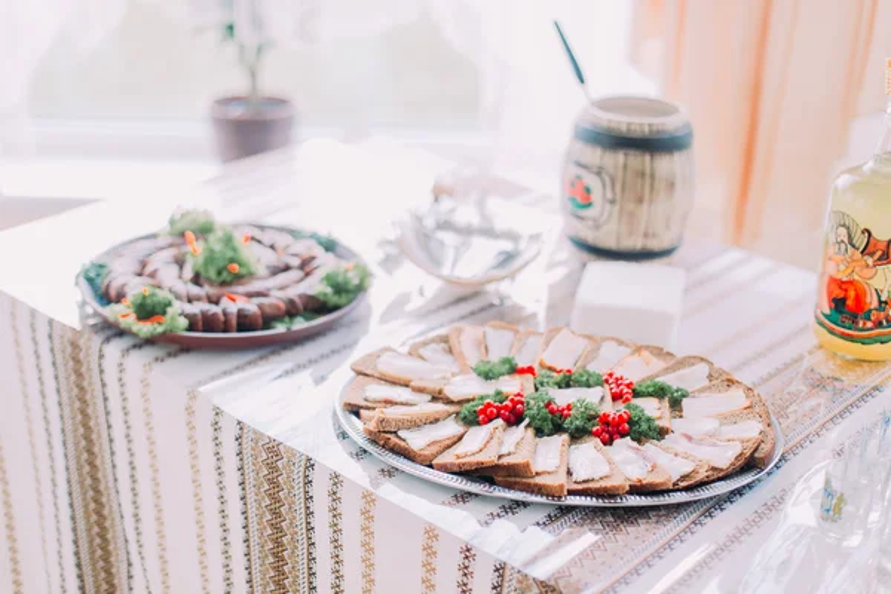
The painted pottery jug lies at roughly 1.73 meters from the camera.
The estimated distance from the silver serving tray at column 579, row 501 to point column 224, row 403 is 0.37 meters.
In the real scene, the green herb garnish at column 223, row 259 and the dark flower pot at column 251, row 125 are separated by 1.19 meters, point to point.
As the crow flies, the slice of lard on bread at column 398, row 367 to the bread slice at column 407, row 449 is 0.15 meters.
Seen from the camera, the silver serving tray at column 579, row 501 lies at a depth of 1.34 meters.
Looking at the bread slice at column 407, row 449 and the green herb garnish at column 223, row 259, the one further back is the green herb garnish.
